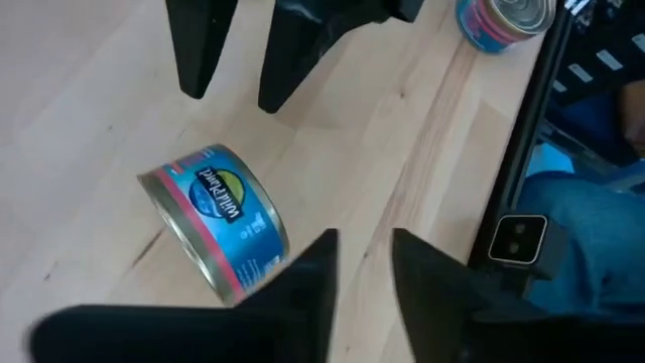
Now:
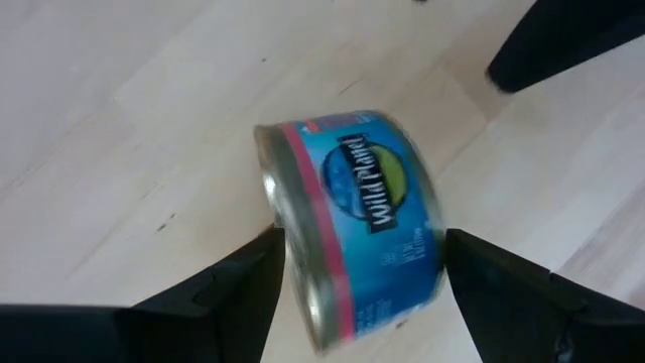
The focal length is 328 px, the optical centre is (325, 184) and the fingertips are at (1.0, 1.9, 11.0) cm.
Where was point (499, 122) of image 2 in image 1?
[303, 130]
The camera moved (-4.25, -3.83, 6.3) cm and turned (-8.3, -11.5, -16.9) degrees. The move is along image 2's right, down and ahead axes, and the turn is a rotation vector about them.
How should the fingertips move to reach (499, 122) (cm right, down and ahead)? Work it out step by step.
Match in image 1: (303, 130)
Lens distortion: small
Corrected for the turn = (303, 130) rotated by (8.3, 11.5, 16.9) degrees = (393, 85)
Disparity in x = 393 - 499 = -106 px
Pixels from centre = 393 - 325 = 68 px
Depth = (focal length * move right - pixels from centre * move ahead) / disparity = (328 * (-4.25) - 68 * 6.3) / (-106) = (-1394 - 428.4) / (-106) = -1822.4 / (-106) = 17.2 cm
Right of the camera = (x - centre x) * depth / focal length = (499 - 325) * 17.2 / 328 = 9.1 cm
Down from the camera = (y - centre y) * depth / focal length = (122 - 184) * 17.2 / 328 = -3.3 cm
From the fingertips = (right, down, depth) - fingertips = (9.1, -3.3, 17.2) - (1.0, 1.9, 11.0) = (8.1, -5.2, 6.2) cm
Between the fingers? no
